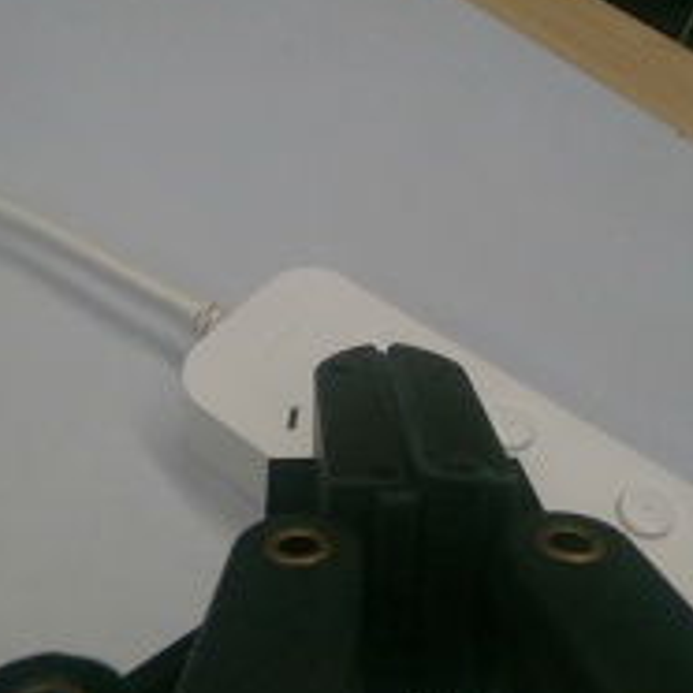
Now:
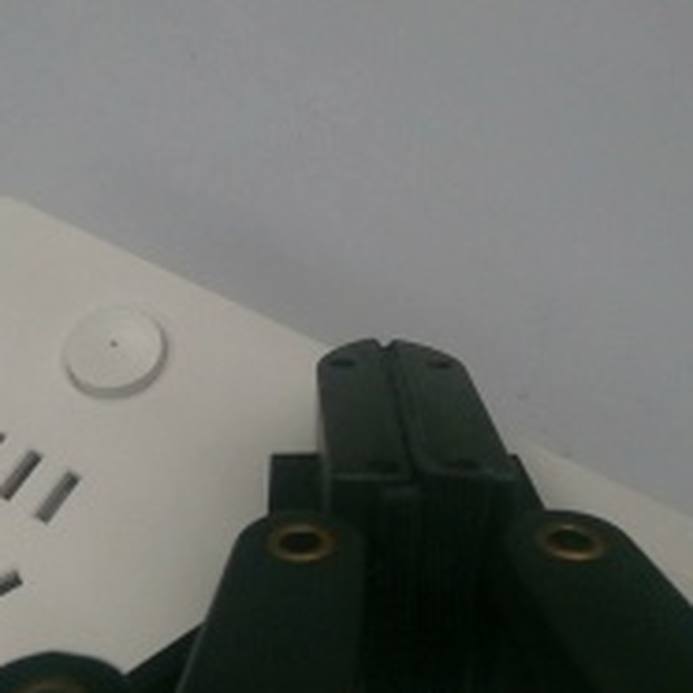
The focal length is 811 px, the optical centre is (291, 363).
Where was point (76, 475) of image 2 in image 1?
hidden
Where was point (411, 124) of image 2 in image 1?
[536, 260]
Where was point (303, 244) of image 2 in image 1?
[467, 319]
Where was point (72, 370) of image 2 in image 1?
hidden
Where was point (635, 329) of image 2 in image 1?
[655, 393]
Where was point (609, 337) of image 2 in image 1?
[639, 395]
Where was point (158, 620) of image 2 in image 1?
hidden
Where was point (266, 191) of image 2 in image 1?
[447, 287]
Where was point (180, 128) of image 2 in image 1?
[399, 244]
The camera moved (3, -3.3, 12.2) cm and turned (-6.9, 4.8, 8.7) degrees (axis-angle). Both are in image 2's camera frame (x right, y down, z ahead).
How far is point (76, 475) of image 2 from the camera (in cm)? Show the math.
Same point in image 1: hidden, so can't triangulate
Depth ≈ 10.5 cm
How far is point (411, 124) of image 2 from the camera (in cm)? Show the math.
Same point in image 1: (536, 260)
Lens distortion: small
With the camera's turn undone = (536, 260) rotated by (6.9, -4.8, -8.7) degrees = (443, 131)
Disparity in x = 443 − 411 = 32 px
Pixels from centre = 443 − 291 = 152 px
Depth = (focal length × move right − pixels from centre × move ahead) ÷ disparity = (811 × 3 − 152 × 12.2) ÷ 32 = (2433 − 1854.4) ÷ 32 = 578.6 ÷ 32 = 18.1 cm
